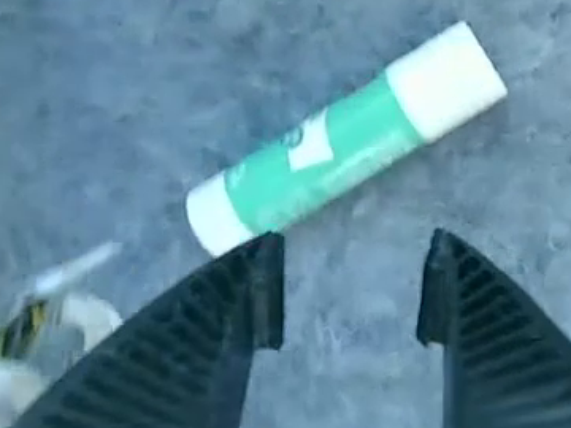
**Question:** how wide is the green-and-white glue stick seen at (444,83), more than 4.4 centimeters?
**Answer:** No

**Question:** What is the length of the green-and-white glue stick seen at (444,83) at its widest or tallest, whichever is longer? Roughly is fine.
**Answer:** About 8 centimeters

